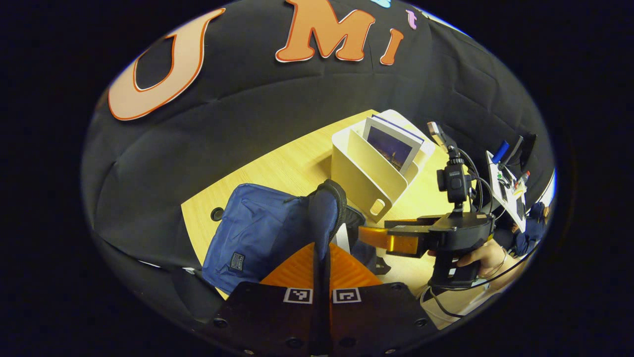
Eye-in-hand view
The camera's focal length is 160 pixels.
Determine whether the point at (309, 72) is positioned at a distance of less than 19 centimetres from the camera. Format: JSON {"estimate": false}
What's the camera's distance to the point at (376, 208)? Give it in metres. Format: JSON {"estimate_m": 0.444}
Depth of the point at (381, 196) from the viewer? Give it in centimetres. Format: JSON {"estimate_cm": 34.9}
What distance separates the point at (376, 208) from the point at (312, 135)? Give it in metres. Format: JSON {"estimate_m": 0.453}
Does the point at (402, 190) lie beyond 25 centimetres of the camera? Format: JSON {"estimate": true}
